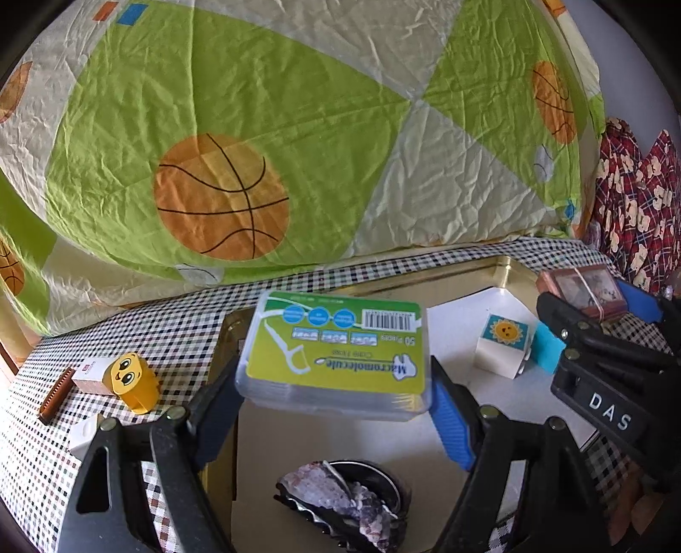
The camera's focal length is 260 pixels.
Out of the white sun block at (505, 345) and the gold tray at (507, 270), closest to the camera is the white sun block.
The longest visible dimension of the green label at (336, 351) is 6.9 cm.
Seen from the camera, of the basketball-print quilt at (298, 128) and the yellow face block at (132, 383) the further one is the basketball-print quilt.
